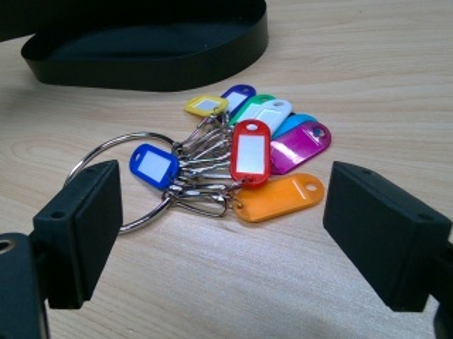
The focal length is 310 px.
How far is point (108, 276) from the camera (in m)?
0.151
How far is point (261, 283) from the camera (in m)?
0.132
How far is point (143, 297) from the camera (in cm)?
13.9
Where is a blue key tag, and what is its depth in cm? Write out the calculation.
Location: (153, 163)
Edges: (146, 181), (161, 150)
Span in the image = √((161 - 146)² + (181 - 150)²) = 34 px
Physical span ≈ 2.1 cm
Distance = focal length · physical span / span in the image = 310 · 2.1 / 34 = 19.1 cm
